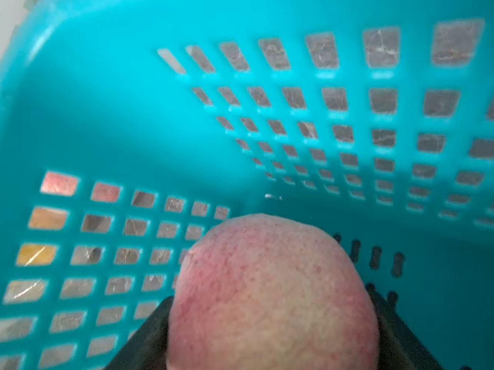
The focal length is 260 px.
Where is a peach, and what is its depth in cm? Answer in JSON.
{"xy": [273, 338], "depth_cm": 7.0}
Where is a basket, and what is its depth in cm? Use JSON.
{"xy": [402, 100], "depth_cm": 7.0}
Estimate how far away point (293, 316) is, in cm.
7.2
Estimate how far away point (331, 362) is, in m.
0.070
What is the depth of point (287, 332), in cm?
7.1
